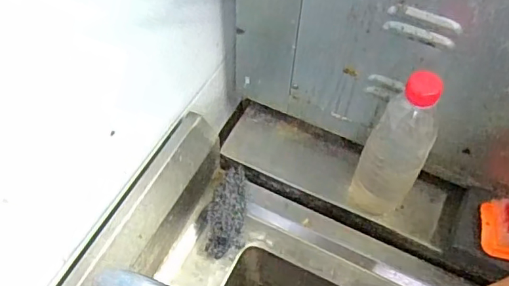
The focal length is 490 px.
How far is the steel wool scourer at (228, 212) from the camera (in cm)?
63.5
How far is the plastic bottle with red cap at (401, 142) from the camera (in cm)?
56.7
